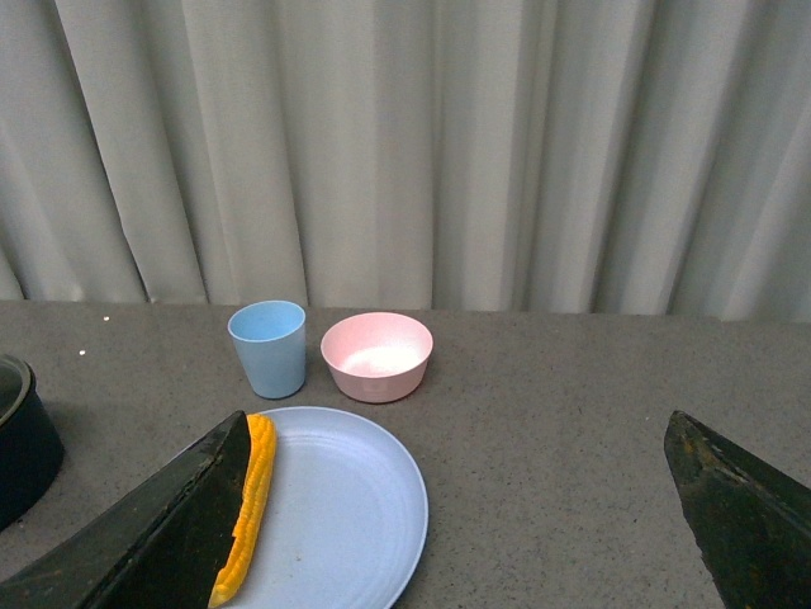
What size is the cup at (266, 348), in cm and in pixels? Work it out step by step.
True span ≈ 10.2 cm
Edges: (266, 301), (266, 397)
Span in pixels = 397 - 301 = 96 px
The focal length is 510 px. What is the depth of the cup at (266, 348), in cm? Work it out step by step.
Distance = focal length × true span / span in pixels = 510 × 10.2 / 96 = 54.2 cm
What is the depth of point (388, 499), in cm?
40.7
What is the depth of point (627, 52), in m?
0.519
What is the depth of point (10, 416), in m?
0.386
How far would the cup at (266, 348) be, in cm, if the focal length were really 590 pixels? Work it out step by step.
Distance = focal length × true span / span in pixels = 590 × 10.2 / 96 = 62.7 cm
